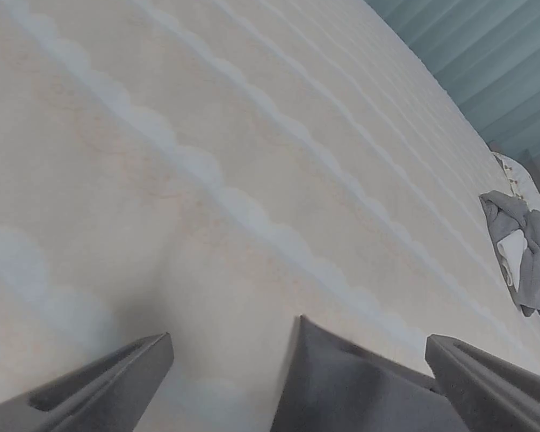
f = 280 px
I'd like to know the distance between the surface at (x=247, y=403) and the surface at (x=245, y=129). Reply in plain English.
My estimate is 0.13 m.
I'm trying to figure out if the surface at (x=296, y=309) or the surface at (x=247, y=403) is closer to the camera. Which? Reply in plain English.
Looks like the surface at (x=247, y=403).
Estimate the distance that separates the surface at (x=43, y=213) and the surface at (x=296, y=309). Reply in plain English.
The distance is about 0.11 m.
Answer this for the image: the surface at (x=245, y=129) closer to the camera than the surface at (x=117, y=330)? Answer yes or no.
No.
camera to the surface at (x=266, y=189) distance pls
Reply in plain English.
0.14 m, roughly.
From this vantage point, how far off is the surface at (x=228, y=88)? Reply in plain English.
I'd say 0.16 m.
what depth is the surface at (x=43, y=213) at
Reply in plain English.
Approximately 0.08 m.
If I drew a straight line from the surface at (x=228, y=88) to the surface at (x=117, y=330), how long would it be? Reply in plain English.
My estimate is 0.14 m.
